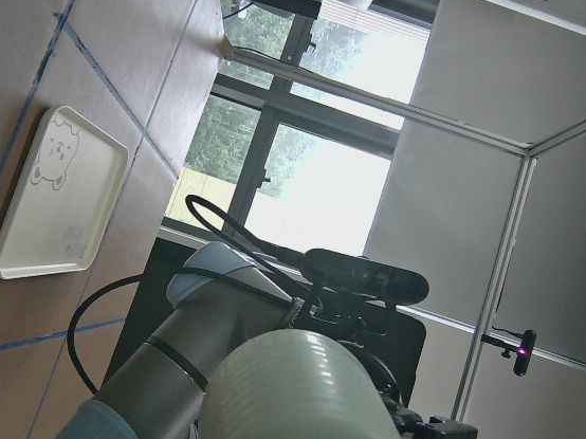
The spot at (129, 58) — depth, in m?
Estimated at 0.766 metres.
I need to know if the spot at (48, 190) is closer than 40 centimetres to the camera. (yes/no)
No
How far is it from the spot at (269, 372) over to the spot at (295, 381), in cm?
1.4 centimetres
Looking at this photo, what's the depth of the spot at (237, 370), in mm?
235 millimetres from the camera.
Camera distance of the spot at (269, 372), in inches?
Looks like 8.8 inches.
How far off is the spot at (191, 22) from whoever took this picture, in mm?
Around 1021 millimetres.
